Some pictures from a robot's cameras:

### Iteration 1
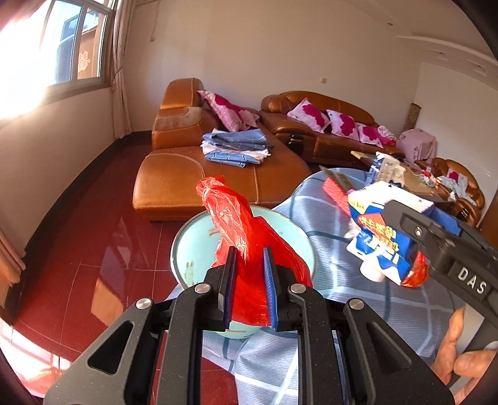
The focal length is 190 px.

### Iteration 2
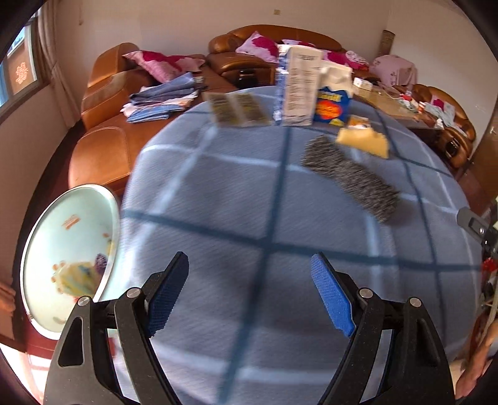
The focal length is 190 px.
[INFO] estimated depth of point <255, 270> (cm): 14.2
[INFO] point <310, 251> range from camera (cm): 15.6
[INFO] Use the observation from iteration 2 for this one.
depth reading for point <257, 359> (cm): 9.6
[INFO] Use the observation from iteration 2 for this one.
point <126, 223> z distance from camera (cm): 16.0
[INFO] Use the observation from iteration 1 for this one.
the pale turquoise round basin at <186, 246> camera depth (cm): 30.6
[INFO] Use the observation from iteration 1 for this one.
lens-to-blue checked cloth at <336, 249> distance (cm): 27.8
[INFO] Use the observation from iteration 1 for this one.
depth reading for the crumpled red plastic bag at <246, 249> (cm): 11.4
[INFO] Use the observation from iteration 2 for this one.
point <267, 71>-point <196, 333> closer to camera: point <196, 333>
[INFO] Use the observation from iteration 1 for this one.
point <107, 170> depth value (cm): 156.8
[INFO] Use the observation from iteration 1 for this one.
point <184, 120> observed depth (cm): 111.0
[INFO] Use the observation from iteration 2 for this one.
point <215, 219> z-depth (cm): 16.9
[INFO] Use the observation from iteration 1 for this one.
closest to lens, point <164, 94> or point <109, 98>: point <164, 94>
